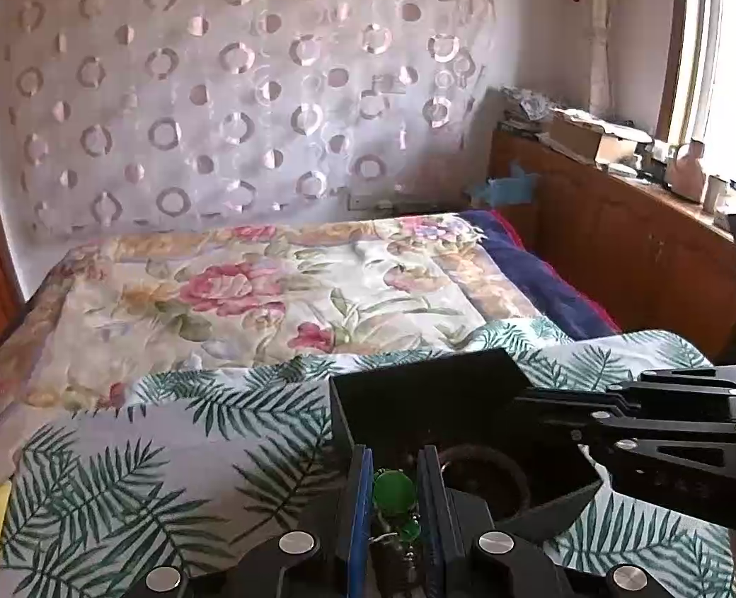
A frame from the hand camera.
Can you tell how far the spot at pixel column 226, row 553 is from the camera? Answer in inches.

8.5 in

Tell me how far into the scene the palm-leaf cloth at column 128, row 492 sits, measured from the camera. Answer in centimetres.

24.3 cm

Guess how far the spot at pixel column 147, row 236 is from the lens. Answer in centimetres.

123.9 cm

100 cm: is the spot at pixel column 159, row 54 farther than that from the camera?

yes

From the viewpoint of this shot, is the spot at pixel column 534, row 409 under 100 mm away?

no

